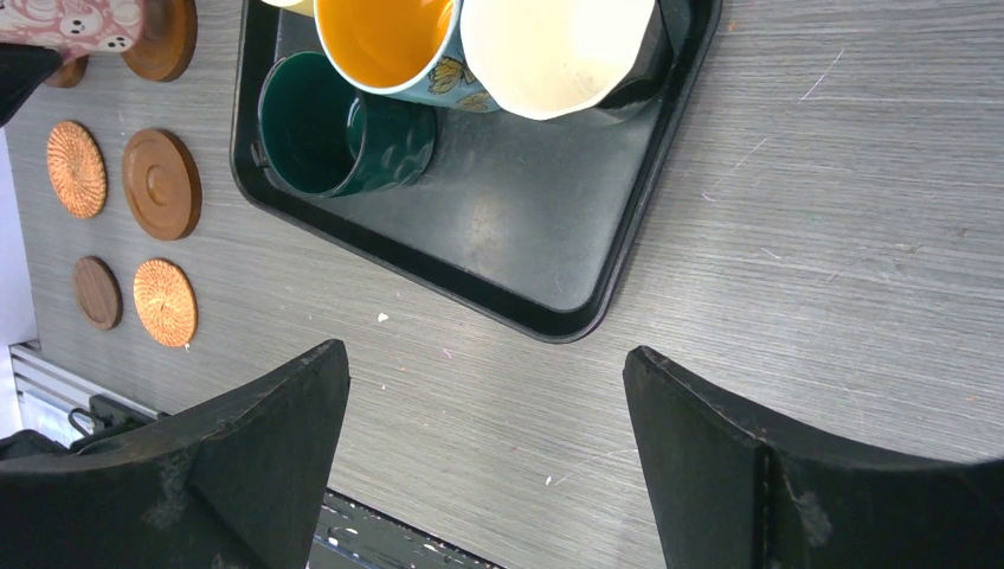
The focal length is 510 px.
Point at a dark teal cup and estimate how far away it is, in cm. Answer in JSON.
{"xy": [346, 136], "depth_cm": 39.0}
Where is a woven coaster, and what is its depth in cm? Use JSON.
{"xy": [161, 289], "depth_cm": 54.8}
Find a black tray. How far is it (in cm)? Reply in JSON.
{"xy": [510, 230], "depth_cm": 36.0}
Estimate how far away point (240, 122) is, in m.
0.423
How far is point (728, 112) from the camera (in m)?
0.286
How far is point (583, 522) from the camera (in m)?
0.385
